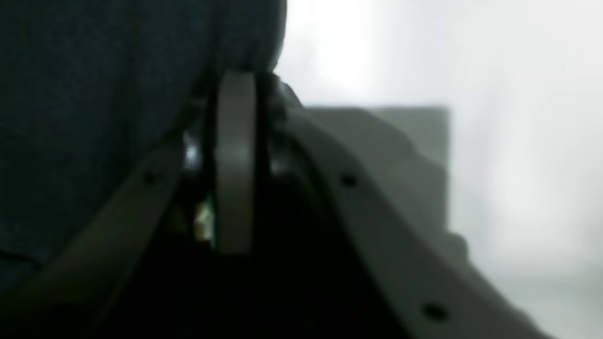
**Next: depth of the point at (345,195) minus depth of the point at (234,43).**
-0.036 m

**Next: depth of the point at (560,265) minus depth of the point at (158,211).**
0.048 m

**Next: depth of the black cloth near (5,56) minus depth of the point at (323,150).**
0.031 m

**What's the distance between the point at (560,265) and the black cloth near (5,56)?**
0.160 m

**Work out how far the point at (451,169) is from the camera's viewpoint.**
0.122 m

